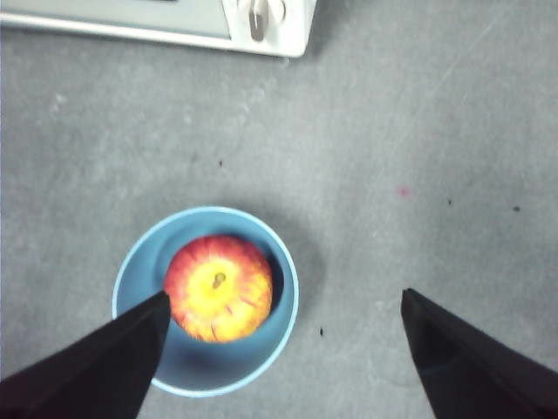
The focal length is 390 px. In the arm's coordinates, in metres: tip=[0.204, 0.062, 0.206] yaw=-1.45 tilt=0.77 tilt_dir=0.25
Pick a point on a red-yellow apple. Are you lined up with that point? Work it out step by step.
Red-yellow apple: pixel (218, 288)
Where the gripper would land, going straight down: (313, 344)
Offset right in the image ≈ -0.056 m
Offset up in the image ≈ 0.028 m
Image right, in the arm's axes = (cos(yaw), sin(yaw)) = (cos(-1.45), sin(-1.45)) = (0.121, -0.993)
Image up, in the arm's axes = (-sin(yaw), cos(yaw)) = (0.993, 0.121)
Move = offset right × image right + offset up × image up = -0.056 × (0.121, -0.993) + 0.028 × (0.993, 0.121) = (0.021, 0.059) m
Goal = tip + move = (0.204, 0.062) + (0.021, 0.059) = (0.225, 0.121) m
Length of the move = √(0.021² + 0.059²) = 0.063 m
Lined up (within 0.02 m)? 0.063 ≥ 0.02, so no
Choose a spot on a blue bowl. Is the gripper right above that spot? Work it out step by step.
Blue bowl: pixel (139, 271)
Where the gripper would land, going straight down: (313, 344)
Offset right in the image ≈ -0.116 m
Offset up in the image ≈ 0.043 m
Image right, in the arm's axes = (cos(yaw), sin(yaw)) = (cos(-1.45), sin(-1.45)) = (0.121, -0.993)
Image up, in the arm's axes = (-sin(yaw), cos(yaw)) = (0.993, 0.121)
Move = offset right × image right + offset up × image up = -0.116 × (0.121, -0.993) + 0.043 × (0.993, 0.121) = (0.029, 0.120) m
Goal = tip + move = (0.204, 0.062) + (0.029, 0.120) = (0.233, 0.182) m
Length of the move = √(0.029² + 0.120²) = 0.123 m
Lined up (within 0.02 m)? 0.123 ≥ 0.02, so no
